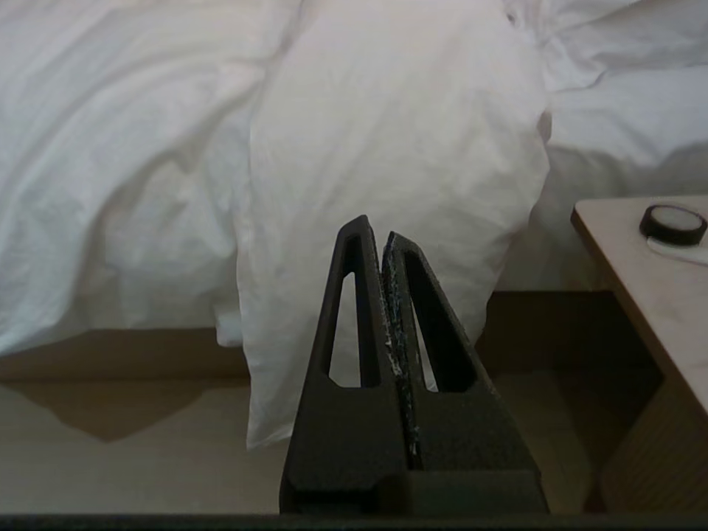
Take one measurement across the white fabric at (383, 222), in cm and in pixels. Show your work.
Physical span ≈ 29.6 cm
Edges: (237, 222), (523, 222)
Span in the image = 523 − 237 = 286 px
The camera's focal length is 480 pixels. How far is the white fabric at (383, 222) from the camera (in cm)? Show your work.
Distance = focal length × physical span ÷ span in the image = 480 × 29.6 ÷ 286 = 49.7 cm
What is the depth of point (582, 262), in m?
0.627
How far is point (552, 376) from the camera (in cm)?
91.9
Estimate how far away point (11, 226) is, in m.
0.504
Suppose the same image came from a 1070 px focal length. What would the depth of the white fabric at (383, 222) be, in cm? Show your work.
Distance = focal length × physical span ÷ span in the image = 1070 × 29.6 ÷ 286 = 110.7 cm
